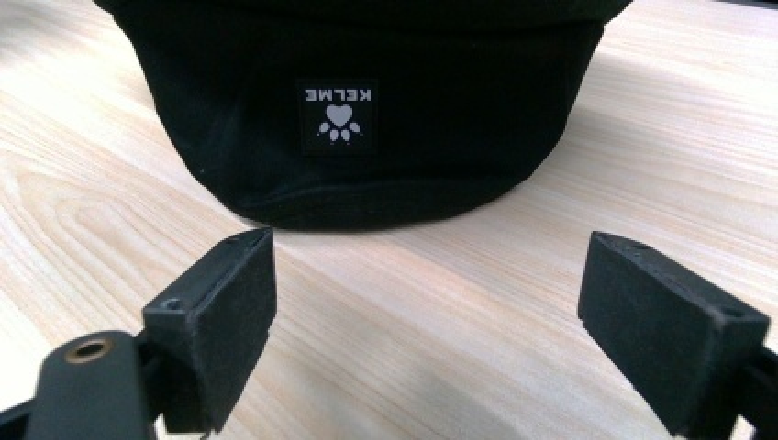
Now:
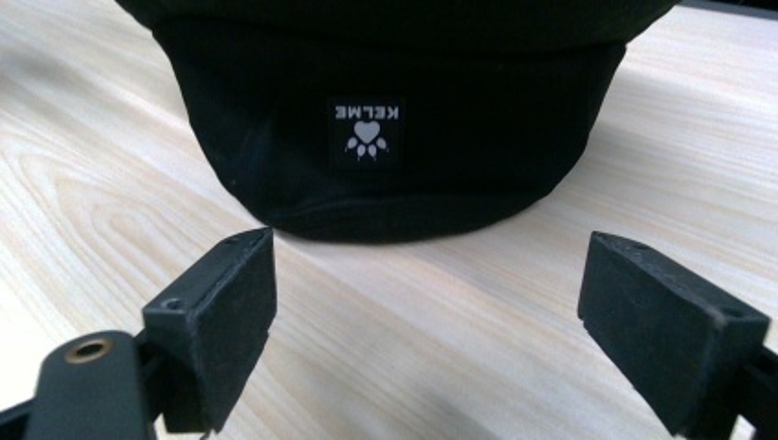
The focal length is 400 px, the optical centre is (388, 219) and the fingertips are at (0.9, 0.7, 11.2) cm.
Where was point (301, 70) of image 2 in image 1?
[267, 50]
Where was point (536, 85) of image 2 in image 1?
[511, 64]
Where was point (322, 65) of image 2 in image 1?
[288, 44]
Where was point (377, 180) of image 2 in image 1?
[351, 166]
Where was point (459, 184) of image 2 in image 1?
[436, 168]
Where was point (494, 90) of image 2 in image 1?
[468, 70]
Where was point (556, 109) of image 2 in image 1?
[533, 89]
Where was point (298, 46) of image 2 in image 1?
[262, 25]
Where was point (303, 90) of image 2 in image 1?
[270, 72]
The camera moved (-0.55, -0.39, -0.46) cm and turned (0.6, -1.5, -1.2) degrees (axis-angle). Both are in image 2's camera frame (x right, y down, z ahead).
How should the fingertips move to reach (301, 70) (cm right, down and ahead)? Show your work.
In image 1: (267, 50)
Lens distortion: small
Corrected for the turn = (267, 50) rotated by (-0.6, 1.5, 1.2) degrees = (282, 54)
Shift in x = 282 - 301 = -19 px
Pixels from centre = 282 - 388 = -106 px
Depth = (focal length * move right - pixels from centre * move ahead) / shift = (400 * (-0.55) - (-106) * (-0.46)) / (-19) = (-220 - 48.76) / (-19) = -268.76 / (-19) = 14.1 cm
Right of the camera = (x - centre x) * depth / focal length = (301 - 388) * 14.1 / 400 = -3.1 cm
Down from the camera = (y - centre y) * depth / focal length = (70 - 219) * 14.1 / 400 = -5.3 cm
Offset = (right, down, depth) - fingertips = (-3.1, -5.3, 14.1) - (0.9, 0.7, 11.2) = (-4.0, -6.0, 2.9) cm
Between the fingers? no
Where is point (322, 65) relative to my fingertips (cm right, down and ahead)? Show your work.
In image 1: (288, 44)
Lens distortion: small
Corrected for the turn = (288, 44) rotated by (-0.6, 1.5, 1.2) degrees = (303, 48)
Shift in x = 303 - 322 = -19 px
Pixels from centre = 303 - 388 = -85 px
Depth = (focal length * move right - pixels from centre * move ahead) / shift = (400 * (-0.55) - (-85) * (-0.46)) / (-19) = (-220 - 39.1) / (-19) = -259.1 / (-19) = 13.6 cm
Right of the camera = (x - centre x) * depth / focal length = (322 - 388) * 13.6 / 400 = -2.2 cm
Down from the camera = (y - centre y) * depth / focal length = (65 - 219) * 13.6 / 400 = -5.2 cm
Offset = (right, down, depth) - fingertips = (-2.2, -5.2, 13.6) - (0.9, 0.7, 11.2) = (-3.1, -5.9, 2.4) cm
Between the fingers? no
